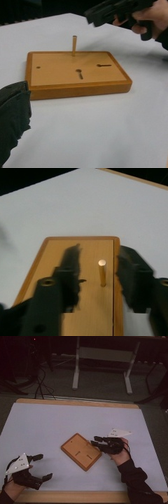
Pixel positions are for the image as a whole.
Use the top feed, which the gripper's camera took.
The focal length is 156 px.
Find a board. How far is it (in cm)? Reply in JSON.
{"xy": [75, 74], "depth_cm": 25.8}
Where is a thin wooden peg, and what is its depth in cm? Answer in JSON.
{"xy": [74, 46], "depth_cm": 29.6}
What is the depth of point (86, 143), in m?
0.18
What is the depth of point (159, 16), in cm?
30.3
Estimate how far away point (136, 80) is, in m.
0.30
